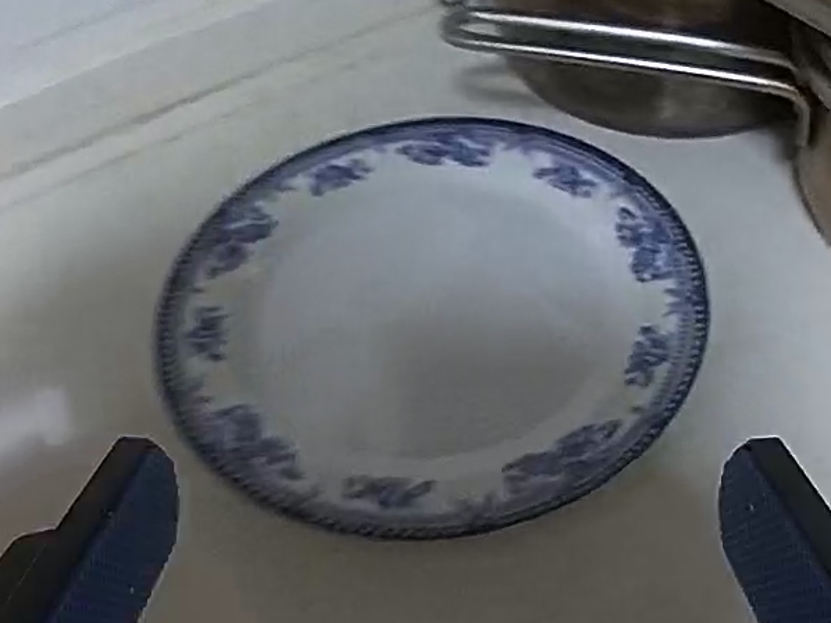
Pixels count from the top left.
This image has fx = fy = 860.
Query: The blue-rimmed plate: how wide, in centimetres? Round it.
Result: Approx. 22 centimeters
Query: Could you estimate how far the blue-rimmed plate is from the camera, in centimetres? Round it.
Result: Approx. 35 centimeters
